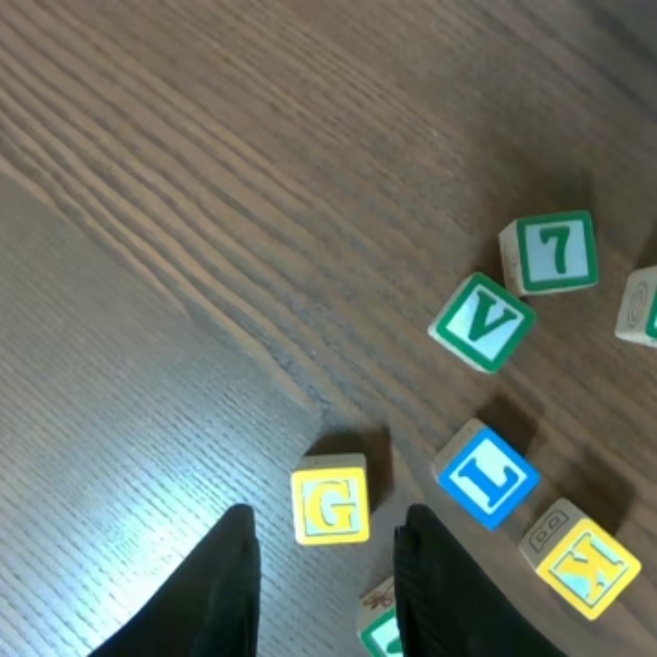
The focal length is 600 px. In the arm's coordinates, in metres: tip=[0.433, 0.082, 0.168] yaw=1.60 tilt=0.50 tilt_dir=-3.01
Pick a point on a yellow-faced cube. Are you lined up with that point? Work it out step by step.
Yellow-faced cube: at (331, 500)
Where the gripper would land: (339, 420)
Error right in the image ≈ -0.003 m
Error up in the image ≈ -0.029 m
Image right, in the arm's axes = (cos(yaw), sin(yaw)) = (cos(1.60), sin(1.60)) = (-0.029, 1.000)
Image up, in the arm's axes = (-sin(yaw), cos(yaw)) = (-1.000, -0.029)
Move = error right × image right + error up × image up = -0.003 × (-0.029, 1.000) + (-0.029) × (-1.000, -0.029) = (0.029, -0.002) m
Target = tip + move = (0.433, 0.082) + (0.029, -0.002) = (0.462, 0.080) m
Length of the move = √(0.029² + (-0.002)²) = 0.029 m
Lined up (within 0.02 m)? 0.029 ≥ 0.02, so no
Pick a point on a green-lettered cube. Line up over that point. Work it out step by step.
Green-lettered cube: at (482, 325)
Where the gripper would land: (339, 420)
Error right in the image ≈ 0.057 m
Error up in the image ≈ 0.042 m
Image right, in the arm's axes = (cos(yaw), sin(yaw)) = (cos(1.60), sin(1.60)) = (-0.029, 1.000)
Image up, in the arm's axes = (-sin(yaw), cos(yaw)) = (-1.000, -0.029)
Move = error right × image right + error up × image up = 0.057 × (-0.029, 1.000) + 0.042 × (-1.000, -0.029) = (-0.044, 0.056) m
Target = tip + move = (0.433, 0.082) + (-0.044, 0.056) = (0.389, 0.138) m
Length of the move = √((-0.044)² + 0.056²) = 0.071 m
Lined up already (within 0.02 m)? 0.071 ≥ 0.02, so no
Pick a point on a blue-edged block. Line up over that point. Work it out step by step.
Blue-edged block: at (486, 475)
Where the gripper would land: (339, 420)
Error right in the image ≈ 0.059 m
Error up in the image ≈ -0.018 m
Image right, in the arm's axes = (cos(yaw), sin(yaw)) = (cos(1.60), sin(1.60)) = (-0.029, 1.000)
Image up, in the arm's axes = (-sin(yaw), cos(yaw)) = (-1.000, -0.029)
Move = error right × image right + error up × image up = 0.059 × (-0.029, 1.000) + (-0.018) × (-1.000, -0.029) = (0.016, 0.060) m
Target = tip + move = (0.433, 0.082) + (0.016, 0.060) = (0.449, 0.142) m
Length of the move = √(0.016² + 0.060²) = 0.062 m
Lined up already (within 0.02 m)? 0.062 ≥ 0.02, so no
